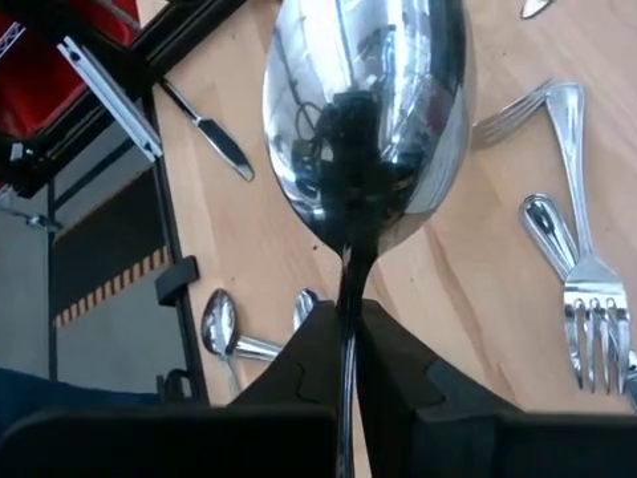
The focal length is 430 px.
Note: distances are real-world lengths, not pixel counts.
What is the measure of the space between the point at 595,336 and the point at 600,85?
153mm

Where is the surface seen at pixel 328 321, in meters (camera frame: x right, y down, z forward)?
(0.002, 0.017, 0.090)

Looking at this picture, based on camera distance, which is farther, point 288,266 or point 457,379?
point 288,266

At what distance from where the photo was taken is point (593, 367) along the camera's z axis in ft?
0.770

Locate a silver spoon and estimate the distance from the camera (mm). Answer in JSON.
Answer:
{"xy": [362, 106], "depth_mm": 77}

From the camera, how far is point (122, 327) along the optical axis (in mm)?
1837

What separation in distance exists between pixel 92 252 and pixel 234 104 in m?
1.971

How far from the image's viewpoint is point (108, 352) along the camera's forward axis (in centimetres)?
184.7

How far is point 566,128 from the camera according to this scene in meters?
0.272

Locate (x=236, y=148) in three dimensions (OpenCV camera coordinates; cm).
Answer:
(-8.1, -9.0, 42.5)

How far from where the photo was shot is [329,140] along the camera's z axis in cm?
8.0

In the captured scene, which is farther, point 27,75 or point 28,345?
point 28,345

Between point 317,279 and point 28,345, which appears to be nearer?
point 317,279

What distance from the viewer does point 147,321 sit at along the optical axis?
176.7cm

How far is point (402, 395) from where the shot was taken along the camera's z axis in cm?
6.4

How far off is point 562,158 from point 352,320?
0.782 feet

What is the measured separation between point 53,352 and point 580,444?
8.163 ft

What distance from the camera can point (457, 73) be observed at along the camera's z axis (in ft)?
0.263
